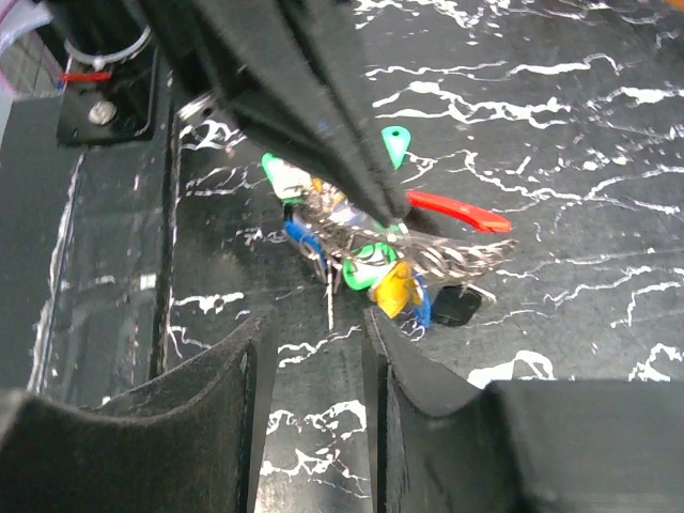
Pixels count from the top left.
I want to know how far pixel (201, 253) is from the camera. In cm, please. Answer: 29.4cm
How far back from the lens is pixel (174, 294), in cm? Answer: 28.2cm
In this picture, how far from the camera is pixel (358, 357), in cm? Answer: 26.1cm
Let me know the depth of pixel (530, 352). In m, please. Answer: 0.258m
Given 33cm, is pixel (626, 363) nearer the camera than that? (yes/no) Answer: yes
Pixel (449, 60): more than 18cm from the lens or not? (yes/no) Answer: yes
